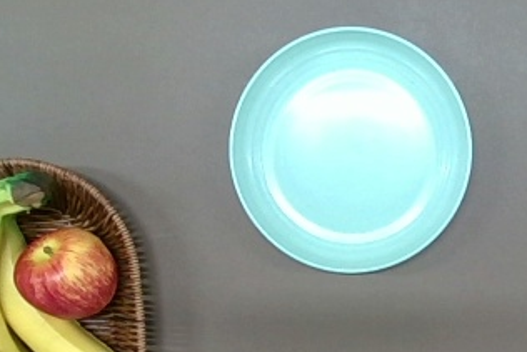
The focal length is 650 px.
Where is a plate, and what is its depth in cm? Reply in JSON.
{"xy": [352, 139], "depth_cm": 54.0}
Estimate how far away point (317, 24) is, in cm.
53.5
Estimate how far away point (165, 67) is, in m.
0.548
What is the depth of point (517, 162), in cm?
54.1
